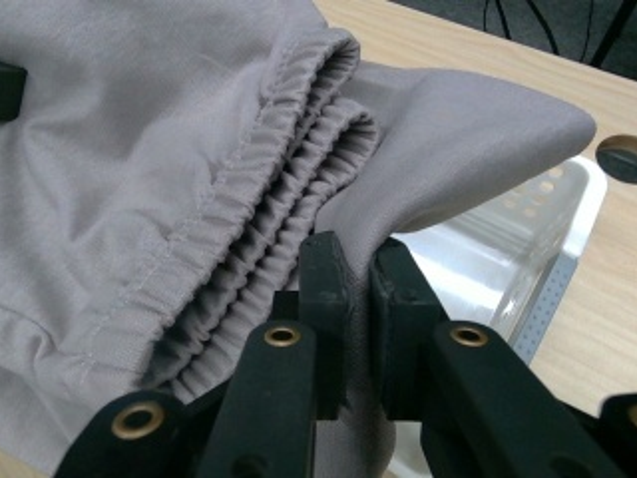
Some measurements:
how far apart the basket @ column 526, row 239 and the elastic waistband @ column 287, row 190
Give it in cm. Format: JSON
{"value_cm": 24.9}
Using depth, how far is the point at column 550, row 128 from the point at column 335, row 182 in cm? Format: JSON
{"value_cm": 6.8}
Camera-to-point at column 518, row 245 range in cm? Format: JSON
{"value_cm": 32.8}
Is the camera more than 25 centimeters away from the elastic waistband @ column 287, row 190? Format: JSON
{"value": false}
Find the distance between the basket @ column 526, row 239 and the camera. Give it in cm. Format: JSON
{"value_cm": 32.9}
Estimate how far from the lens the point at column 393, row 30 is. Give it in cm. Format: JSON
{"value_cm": 45.1}
